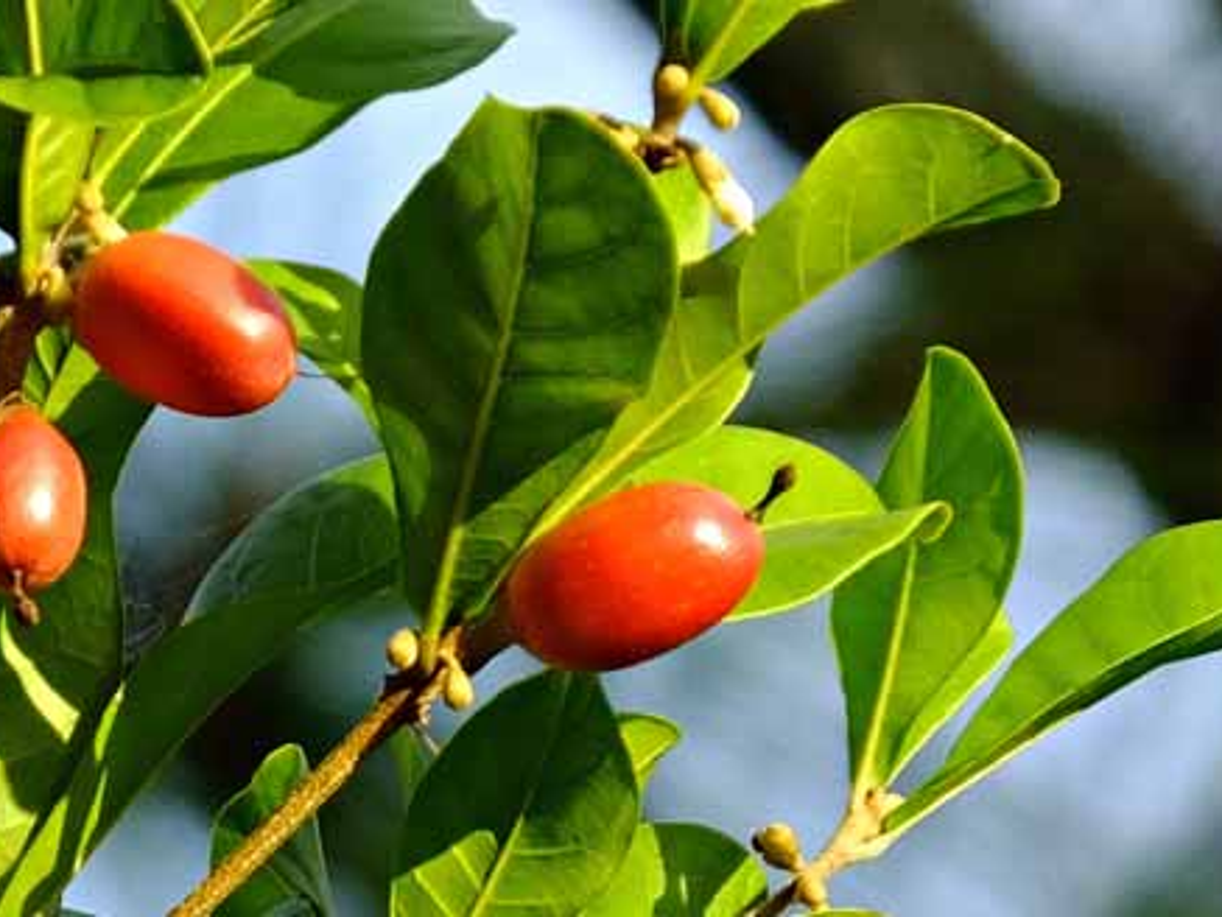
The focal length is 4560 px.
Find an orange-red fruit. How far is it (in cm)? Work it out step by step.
Location: (633, 577)
Opposite edges: (510, 624), (756, 526)
Size in pixels = √((756 − 510)² + (624 − 526)²) = 265 px
Actual size ≈ 2.4 cm
Depth = focal length × actual size / size in pixels = 4560 × 2.4 / 265 = 41.3 cm
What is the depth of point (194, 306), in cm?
40.3
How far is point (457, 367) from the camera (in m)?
0.418
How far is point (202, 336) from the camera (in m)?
0.403
